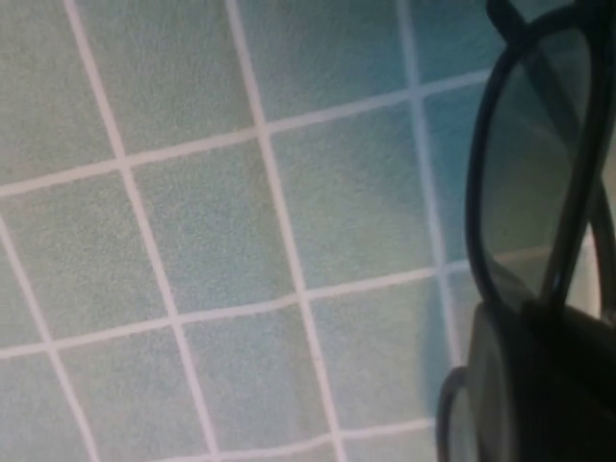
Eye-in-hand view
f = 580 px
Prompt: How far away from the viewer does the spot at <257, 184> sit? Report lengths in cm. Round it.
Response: 17

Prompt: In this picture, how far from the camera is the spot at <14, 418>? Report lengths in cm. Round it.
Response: 20

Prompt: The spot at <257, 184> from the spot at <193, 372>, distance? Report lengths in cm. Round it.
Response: 7

